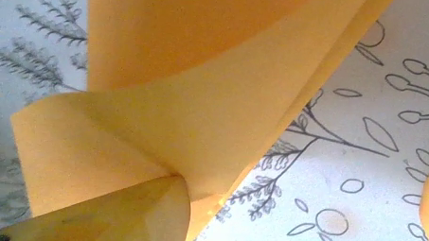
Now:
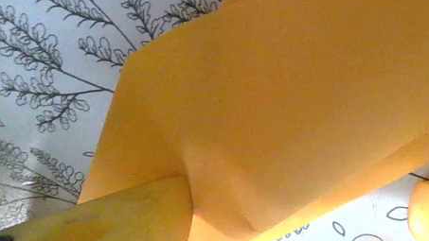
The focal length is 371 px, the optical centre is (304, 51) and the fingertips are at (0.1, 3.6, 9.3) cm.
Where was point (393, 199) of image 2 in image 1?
[342, 172]
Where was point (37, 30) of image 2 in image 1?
[42, 54]
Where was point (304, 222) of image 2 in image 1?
[270, 202]
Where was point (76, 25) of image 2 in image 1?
[67, 45]
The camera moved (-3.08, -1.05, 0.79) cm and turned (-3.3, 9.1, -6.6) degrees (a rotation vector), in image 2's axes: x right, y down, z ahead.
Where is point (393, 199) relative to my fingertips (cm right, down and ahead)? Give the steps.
Same point in image 1: (342, 172)
Lens distortion: small
Without the rotation = (342, 172) rotated by (3.3, -9.1, 6.6) degrees = (270, 149)
Parallax in x = 270 − 393 = -123 px
Pixels from centre = 270 − 304 = -34 px
Depth = (focal length × move right − pixels from centre × move ahead) ÷ parallax = (371 × (-3.08) − (-34) × 0.79) ÷ (-123) = (-1142.68 − (-26.86)) ÷ (-123) = -1115.82 ÷ (-123) = 9.1 cm
Right of the camera = (x − centre x) × depth ÷ focal length = (393 − 304) × 9.1 ÷ 371 = 2.2 cm
Down from the camera = (y − centre y) × depth ÷ focal length = (199 − 51) × 9.1 ÷ 371 = 3.6 cm
From the fingertips = (right, down, depth) − fingertips = (2.2, 3.6, 9.1) − (0.1, 3.6, 9.3) = (2.1, 0.0, -0.2) cm
Between the fingers? maybe
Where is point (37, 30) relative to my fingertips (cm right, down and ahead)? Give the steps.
Same point in image 1: (42, 54)
Lens distortion: small
Without the rotation = (42, 54) rotated by (3.3, -9.1, 6.6) degrees = (-57, -7)
Parallax in x = -57 − 37 = -94 px
Pixels from centre = -57 − 304 = -361 px
Depth = (focal length × move right − pixels from centre × move ahead) ÷ parallax = (371 × (-3.08) − (-361) × 0.79) ÷ (-94) = (-1142.68 − (-285.19)) ÷ (-94) = -857.49 ÷ (-94) = 9.1 cm
Right of the camera ≈ -6.7 cm
Down from the camera ≈ -0.5 cm
From the fingertips = (right, down, depth) − fingertips = (-6.7, -0.5, 9.1) − (0.1, 3.6, 9.3) = (-6.8, -4.1, -0.2) cm
Between the fingers? no
